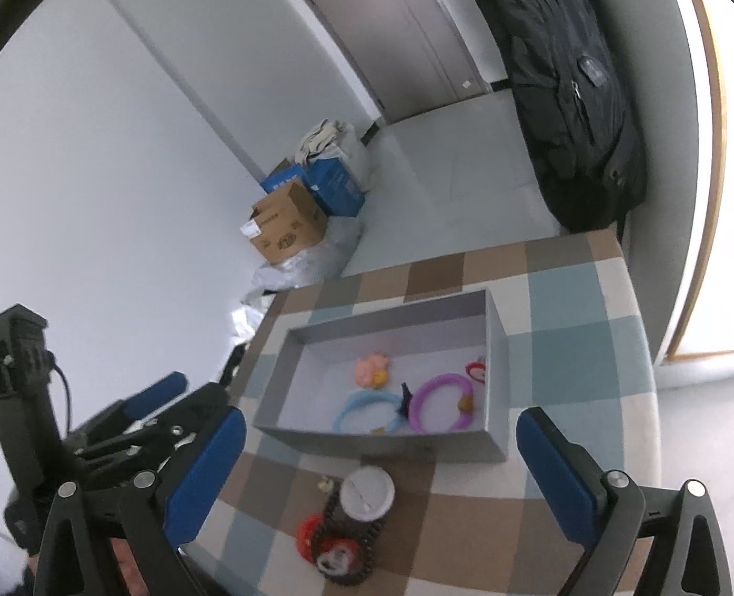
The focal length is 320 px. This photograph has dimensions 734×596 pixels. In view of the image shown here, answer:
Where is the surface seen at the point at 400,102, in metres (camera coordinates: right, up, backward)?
(0.240, 1.514, -2.169)

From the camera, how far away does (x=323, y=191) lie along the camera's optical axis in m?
1.315

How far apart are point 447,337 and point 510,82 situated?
1.108 ft

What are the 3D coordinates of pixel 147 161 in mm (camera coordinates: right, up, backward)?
(-802, 506, -907)

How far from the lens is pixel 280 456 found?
27.4 cm

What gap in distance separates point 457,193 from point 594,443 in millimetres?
1187

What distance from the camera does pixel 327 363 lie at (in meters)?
0.315

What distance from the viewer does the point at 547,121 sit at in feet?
1.023

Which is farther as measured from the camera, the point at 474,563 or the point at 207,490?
the point at 474,563

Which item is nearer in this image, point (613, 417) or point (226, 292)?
point (613, 417)

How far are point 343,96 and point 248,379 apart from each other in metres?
2.272

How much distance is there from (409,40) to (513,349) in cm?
240.3

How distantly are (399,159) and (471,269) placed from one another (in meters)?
1.610

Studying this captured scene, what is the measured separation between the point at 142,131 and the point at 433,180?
4.064 feet

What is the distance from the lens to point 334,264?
1.199 meters

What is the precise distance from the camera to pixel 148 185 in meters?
0.919

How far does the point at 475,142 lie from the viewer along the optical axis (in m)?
1.438

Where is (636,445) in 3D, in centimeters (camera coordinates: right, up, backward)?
(16.0, -8.6, -12.8)

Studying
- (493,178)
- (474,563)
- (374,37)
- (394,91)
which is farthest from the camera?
(394,91)

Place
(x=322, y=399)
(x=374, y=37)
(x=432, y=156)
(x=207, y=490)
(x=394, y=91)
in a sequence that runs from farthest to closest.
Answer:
(x=394, y=91)
(x=374, y=37)
(x=432, y=156)
(x=322, y=399)
(x=207, y=490)

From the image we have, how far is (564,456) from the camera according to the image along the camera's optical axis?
67 mm

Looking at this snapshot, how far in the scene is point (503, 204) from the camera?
1016 millimetres
